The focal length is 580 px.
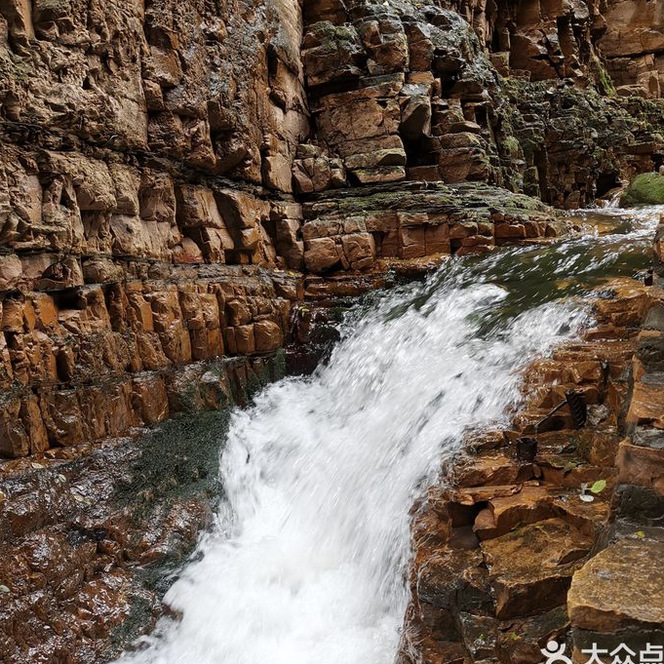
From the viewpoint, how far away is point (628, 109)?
809 inches

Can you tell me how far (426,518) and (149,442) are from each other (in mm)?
3749

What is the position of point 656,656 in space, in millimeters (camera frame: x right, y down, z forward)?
(1379, 1378, 2462)

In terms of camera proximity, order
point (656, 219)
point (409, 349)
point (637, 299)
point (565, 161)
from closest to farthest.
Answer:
point (637, 299) → point (409, 349) → point (656, 219) → point (565, 161)

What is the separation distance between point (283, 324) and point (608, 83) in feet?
62.1

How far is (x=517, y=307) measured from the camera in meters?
7.86

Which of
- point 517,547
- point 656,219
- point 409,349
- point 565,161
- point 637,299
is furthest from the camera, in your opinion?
point 565,161

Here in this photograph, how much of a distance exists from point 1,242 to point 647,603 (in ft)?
20.9

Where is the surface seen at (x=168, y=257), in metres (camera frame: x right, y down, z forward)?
(-2.32, -1.05, 8.29)

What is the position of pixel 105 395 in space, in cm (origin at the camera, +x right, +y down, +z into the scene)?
(-268, 75, 699)

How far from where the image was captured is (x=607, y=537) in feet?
10.4

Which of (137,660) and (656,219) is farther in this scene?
(656,219)

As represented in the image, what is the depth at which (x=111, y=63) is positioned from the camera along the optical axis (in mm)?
7420

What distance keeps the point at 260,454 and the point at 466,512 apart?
11.7 ft

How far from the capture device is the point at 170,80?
824 centimetres

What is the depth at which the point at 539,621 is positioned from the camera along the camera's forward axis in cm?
389

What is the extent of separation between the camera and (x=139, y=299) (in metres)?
7.58

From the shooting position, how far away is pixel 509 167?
44.9ft

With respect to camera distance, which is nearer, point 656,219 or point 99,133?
point 99,133

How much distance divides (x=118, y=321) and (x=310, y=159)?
549cm

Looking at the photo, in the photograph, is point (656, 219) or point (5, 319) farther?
point (656, 219)

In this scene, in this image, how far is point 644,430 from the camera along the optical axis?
3.24 m

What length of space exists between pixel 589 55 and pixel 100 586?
2296 centimetres
